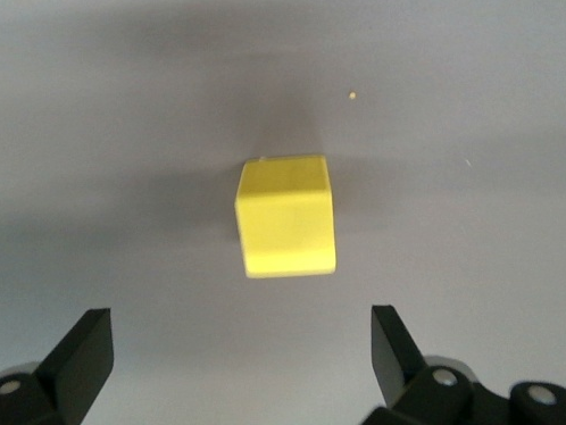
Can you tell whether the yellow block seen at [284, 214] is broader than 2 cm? Yes.
